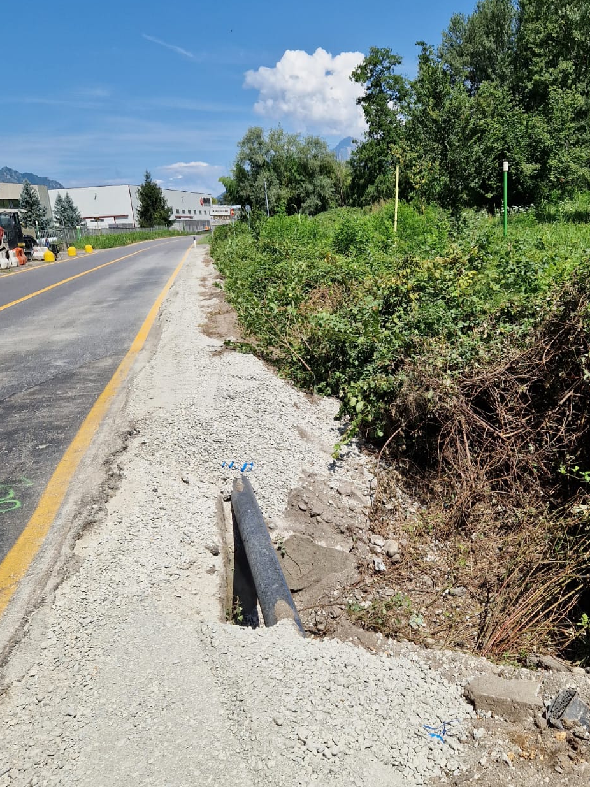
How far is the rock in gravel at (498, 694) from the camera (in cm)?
257.2
